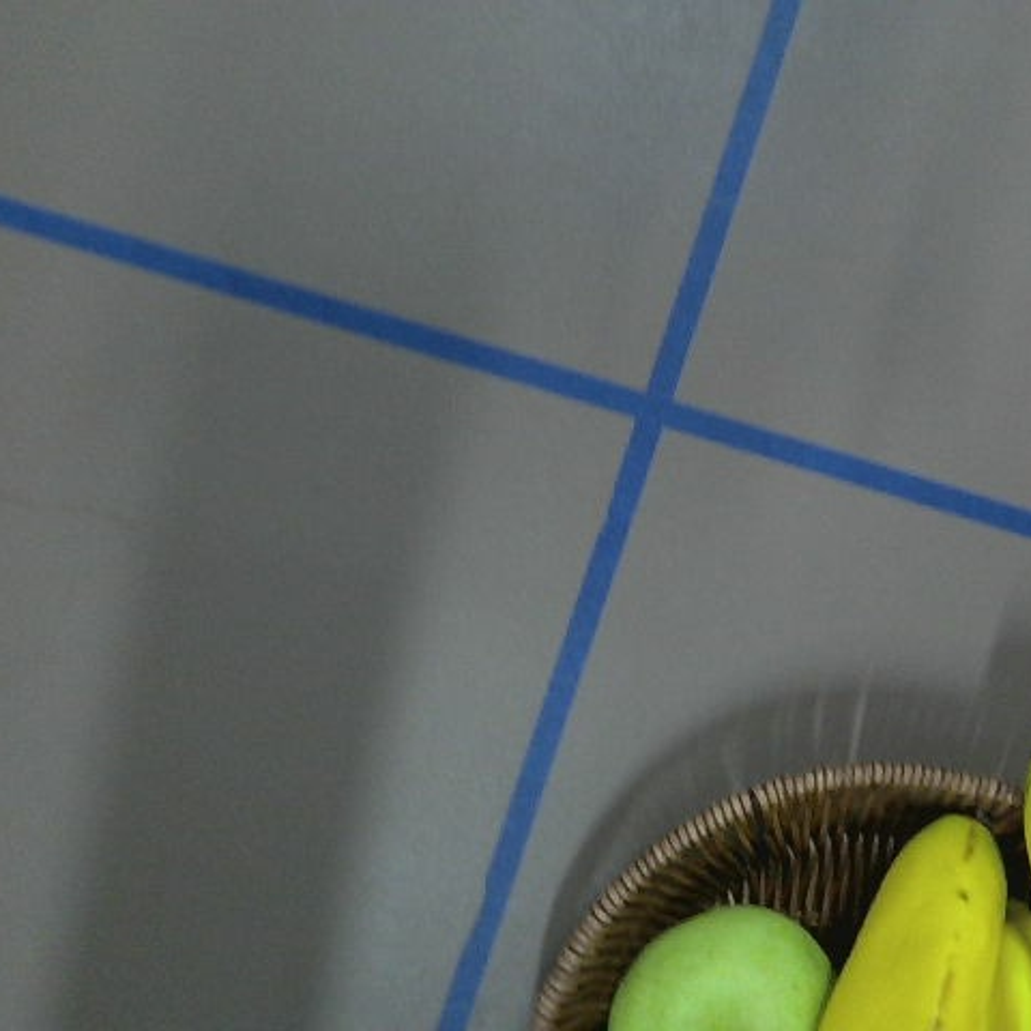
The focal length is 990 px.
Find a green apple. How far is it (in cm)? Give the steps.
Position in the image: (722, 980)
Endpoints: (630, 967), (830, 967)
Span in the image = 830 - 630 = 200 px
True span ≈ 6.4 cm
Distance = focal length · true span / span in the image = 990 · 6.4 / 200 = 31.7 cm
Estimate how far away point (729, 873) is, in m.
0.345
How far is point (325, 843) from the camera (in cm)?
34.6
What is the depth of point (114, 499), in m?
0.334
